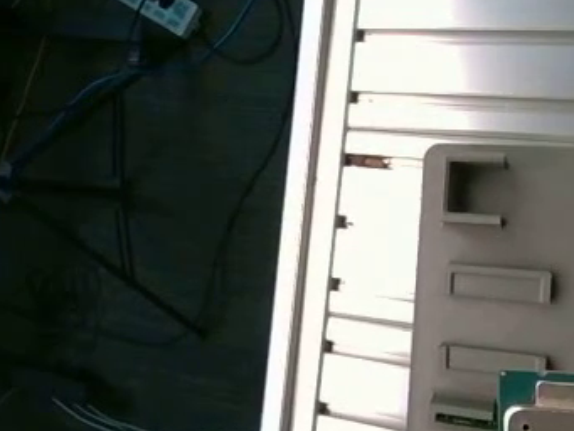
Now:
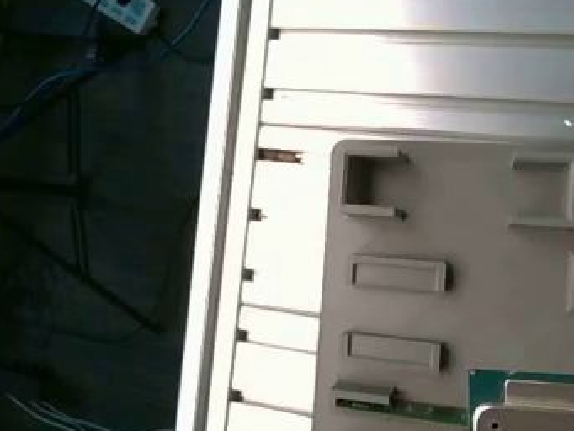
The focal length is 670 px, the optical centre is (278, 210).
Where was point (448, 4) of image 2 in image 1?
[548, 2]
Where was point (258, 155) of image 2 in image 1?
[344, 161]
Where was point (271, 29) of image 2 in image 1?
[357, 30]
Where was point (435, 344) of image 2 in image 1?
[539, 357]
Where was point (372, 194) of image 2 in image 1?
[467, 201]
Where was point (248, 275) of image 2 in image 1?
[334, 284]
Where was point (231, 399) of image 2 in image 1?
[317, 412]
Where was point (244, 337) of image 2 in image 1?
[331, 348]
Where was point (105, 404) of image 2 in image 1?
[150, 408]
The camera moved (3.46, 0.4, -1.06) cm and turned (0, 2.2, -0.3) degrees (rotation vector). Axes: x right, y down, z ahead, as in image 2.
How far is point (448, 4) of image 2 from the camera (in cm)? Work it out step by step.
In image 1: (548, 2)
Lens distortion: small
Without the rotation = (548, 2) rotated by (0, -2.2, 0.3) degrees = (520, 6)
Parallax in x = 520 - 448 = 72 px
Pixels from centre = 520 - 278 = 242 px
Depth = (focal length * move right - pixels from centre * move ahead) / parallax = (670 * 3.46 - 242 * (-1.06)) / 72 = (2318.2 - (-256.52)) / 72 = 2574.72 / 72 = 35.8 cm
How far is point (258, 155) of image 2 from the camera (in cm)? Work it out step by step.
In image 1: (344, 161)
Lens distortion: small
Without the rotation = (344, 161) rotated by (0, -2.2, 0.3) degrees = (318, 161)
Parallax in x = 318 - 258 = 60 px
Pixels from centre = 318 - 278 = 40 px
Depth = (focal length * move right - pixels from centre * move ahead) / parallax = (670 * 3.46 - 40 * (-1.06)) / 60 = (2318.2 - (-42.4)) / 60 = 2360.6 / 60 = 39.3 cm
